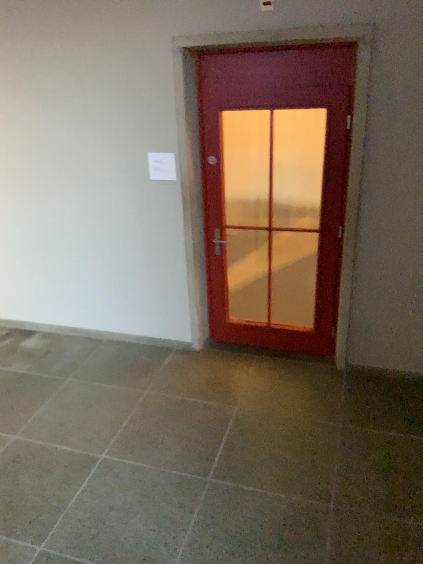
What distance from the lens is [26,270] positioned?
4.44 meters

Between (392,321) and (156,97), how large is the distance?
238cm

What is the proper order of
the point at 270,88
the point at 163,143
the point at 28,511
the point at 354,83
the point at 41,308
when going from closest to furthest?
1. the point at 28,511
2. the point at 354,83
3. the point at 270,88
4. the point at 163,143
5. the point at 41,308

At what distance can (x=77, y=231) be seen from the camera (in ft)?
13.3

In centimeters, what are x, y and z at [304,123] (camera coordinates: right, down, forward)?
(65, -107, 330)

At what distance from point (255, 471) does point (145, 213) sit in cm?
208

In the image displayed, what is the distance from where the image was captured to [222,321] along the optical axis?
416cm

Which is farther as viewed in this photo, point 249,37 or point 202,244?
point 202,244

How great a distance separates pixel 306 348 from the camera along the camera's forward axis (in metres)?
4.01

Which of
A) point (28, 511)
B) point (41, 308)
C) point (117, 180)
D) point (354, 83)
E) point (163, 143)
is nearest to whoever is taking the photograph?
point (28, 511)

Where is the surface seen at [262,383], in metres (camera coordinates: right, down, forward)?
(0.40, 0.84, 3.70)

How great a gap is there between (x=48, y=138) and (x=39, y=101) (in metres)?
0.28

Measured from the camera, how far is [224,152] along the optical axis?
11.6ft

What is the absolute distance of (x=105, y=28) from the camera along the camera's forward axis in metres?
3.30

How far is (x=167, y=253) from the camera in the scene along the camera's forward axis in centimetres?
388

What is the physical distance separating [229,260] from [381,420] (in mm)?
1662

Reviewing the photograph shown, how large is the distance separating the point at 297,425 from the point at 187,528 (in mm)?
1056

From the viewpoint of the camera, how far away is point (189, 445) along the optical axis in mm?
3109

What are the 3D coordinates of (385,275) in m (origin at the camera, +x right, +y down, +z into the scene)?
(1.26, 0.00, 3.39)

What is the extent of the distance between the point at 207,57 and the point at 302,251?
1.58 m

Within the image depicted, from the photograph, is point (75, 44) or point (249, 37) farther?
point (75, 44)

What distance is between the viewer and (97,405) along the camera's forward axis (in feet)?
11.5

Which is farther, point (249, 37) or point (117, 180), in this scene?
point (117, 180)
